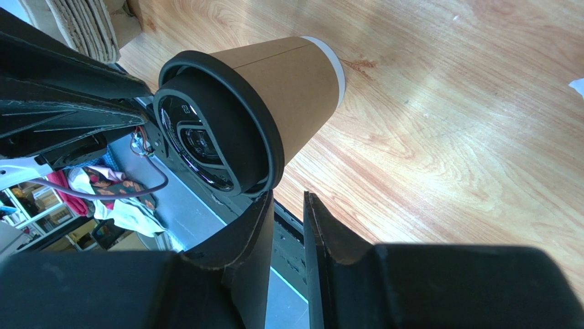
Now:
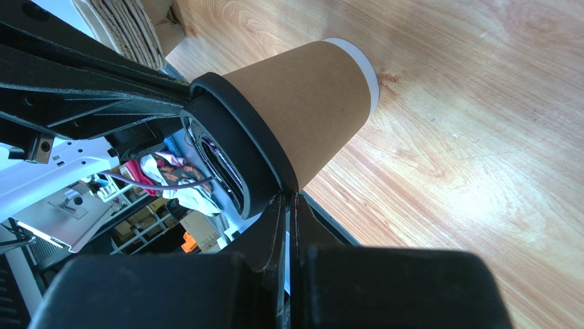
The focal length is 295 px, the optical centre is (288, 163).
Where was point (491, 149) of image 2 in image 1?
[458, 125]
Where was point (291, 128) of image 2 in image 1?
[284, 98]
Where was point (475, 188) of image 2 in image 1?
[442, 165]
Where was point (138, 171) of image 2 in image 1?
[65, 187]
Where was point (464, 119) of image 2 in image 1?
[435, 99]
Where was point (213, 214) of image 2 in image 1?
[155, 234]
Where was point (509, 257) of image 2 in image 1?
[470, 229]
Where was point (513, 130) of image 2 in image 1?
[477, 105]
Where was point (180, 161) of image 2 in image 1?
[119, 175]
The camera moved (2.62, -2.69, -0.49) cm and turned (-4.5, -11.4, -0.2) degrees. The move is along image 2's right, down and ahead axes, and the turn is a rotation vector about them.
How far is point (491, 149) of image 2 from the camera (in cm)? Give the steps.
In image 1: (458, 125)
Lens distortion: small
Without the rotation = (458, 125) rotated by (4.5, 11.4, 0.2) degrees = (551, 94)
Shift in x = 551 − 491 = 60 px
Pixels from centre = 551 − 288 = 263 px
Depth = (focal length × move right − pixels from centre × move ahead) / shift = (295 × 2.62 − 263 × (-0.49)) / 60 = (772.9 − (-128.87)) / 60 = 901.77 / 60 = 15.0 cm
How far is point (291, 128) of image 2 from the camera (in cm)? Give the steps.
In image 1: (284, 98)
Lens distortion: small
Without the rotation = (284, 98) rotated by (4.5, 11.4, 0.2) degrees = (344, 72)
Shift in y = 72 − 128 = -56 px
Pixels from centre = 72 − 163 = -91 px
Depth = (focal length × move down − pixels from centre × move ahead) / shift = (295 × (-2.69) − (-91) × (-0.49)) / (-56) = (-793.55 − 44.59) / (-56) = -838.14 / (-56) = 15.0 cm
